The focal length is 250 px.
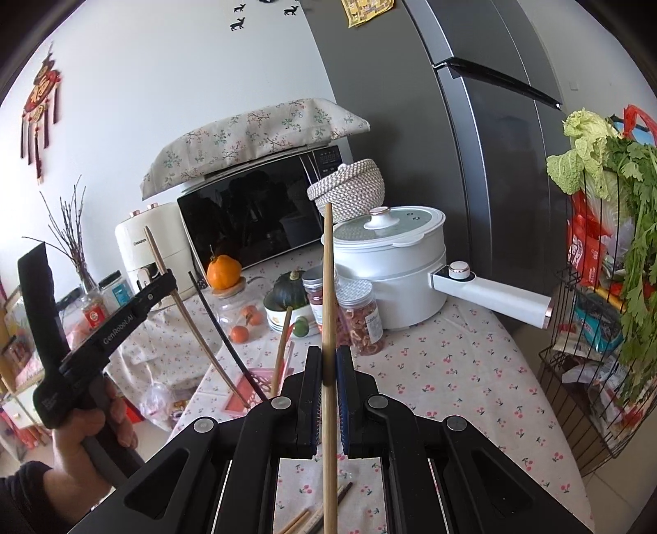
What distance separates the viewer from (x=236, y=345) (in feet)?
1.772

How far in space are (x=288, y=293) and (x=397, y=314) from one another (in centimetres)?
21.6

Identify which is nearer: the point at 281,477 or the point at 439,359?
the point at 281,477

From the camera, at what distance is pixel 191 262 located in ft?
2.214

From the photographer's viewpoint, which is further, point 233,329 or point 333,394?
point 233,329

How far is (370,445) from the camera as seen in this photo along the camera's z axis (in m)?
0.063

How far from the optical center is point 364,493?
212 mm

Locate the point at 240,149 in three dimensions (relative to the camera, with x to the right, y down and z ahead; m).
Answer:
(-0.213, -0.330, 0.506)

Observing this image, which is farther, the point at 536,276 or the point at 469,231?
the point at 536,276

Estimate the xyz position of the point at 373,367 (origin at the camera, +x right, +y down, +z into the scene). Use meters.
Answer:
(0.068, 0.126, 0.392)

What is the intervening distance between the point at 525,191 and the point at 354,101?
24.65 inches

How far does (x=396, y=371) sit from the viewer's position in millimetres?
371

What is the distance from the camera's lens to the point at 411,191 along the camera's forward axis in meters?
0.680

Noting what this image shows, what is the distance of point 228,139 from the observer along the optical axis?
489 mm

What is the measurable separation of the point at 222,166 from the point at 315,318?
0.414m

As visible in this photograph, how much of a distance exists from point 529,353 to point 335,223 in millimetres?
695

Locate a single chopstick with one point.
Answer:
[327, 288]

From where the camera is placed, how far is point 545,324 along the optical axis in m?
0.234
